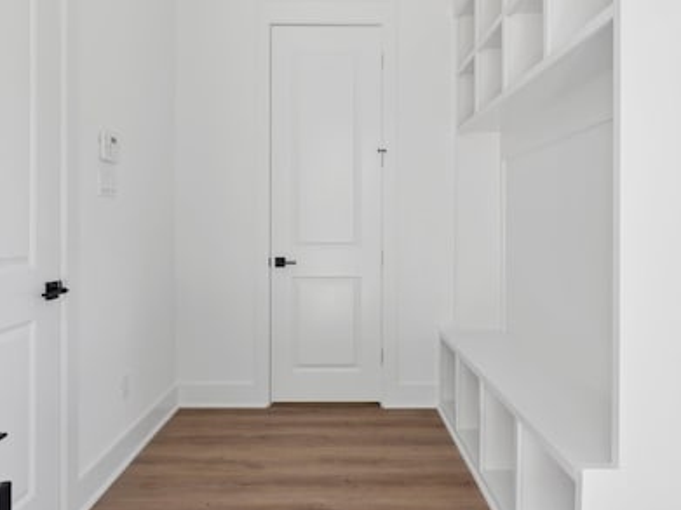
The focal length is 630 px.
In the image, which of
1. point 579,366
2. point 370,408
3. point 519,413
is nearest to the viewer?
point 519,413

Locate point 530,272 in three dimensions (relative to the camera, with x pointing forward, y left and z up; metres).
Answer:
(2.97, -0.89, -0.08)

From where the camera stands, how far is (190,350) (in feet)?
12.7

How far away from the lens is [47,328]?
2.13 metres

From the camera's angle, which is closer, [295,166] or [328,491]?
[328,491]

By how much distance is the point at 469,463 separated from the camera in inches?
112

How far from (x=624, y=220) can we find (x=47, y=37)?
188 cm

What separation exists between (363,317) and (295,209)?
0.77 metres

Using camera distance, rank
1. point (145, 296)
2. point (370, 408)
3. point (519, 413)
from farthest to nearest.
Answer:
1. point (370, 408)
2. point (145, 296)
3. point (519, 413)

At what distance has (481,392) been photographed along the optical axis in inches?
108

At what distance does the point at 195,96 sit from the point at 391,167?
4.11 ft

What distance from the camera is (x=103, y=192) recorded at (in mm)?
2624

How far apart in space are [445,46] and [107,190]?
2.22 m

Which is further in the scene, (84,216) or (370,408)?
(370,408)

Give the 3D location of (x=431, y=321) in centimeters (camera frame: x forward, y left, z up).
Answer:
(385, -55, -40)

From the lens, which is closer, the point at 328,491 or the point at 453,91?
the point at 328,491

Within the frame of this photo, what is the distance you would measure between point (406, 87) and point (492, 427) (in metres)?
2.09

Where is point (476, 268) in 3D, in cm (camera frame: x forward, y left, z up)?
(367, -79, -8)

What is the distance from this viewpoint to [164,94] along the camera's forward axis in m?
3.57

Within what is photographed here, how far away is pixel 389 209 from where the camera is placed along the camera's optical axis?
3.83 meters

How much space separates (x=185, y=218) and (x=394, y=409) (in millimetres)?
1697

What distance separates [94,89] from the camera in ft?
8.30

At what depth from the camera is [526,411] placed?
199cm
